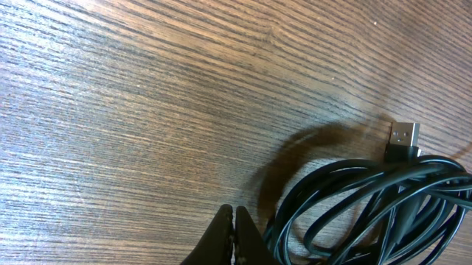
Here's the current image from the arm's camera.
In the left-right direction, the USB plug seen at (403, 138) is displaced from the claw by 9.0 centimetres to the right.
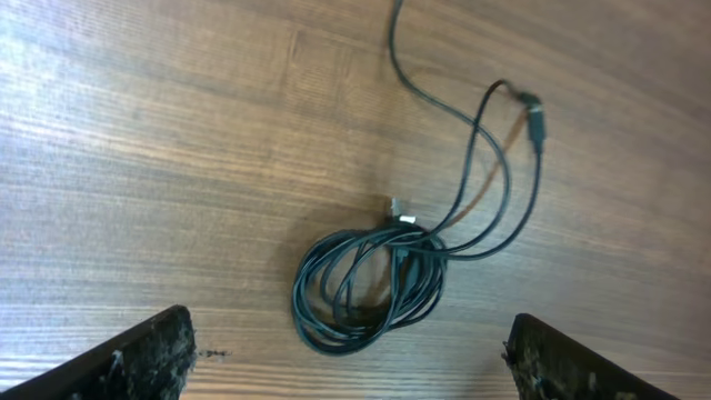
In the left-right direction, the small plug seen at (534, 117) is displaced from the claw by 14.1 centimetres to the right.
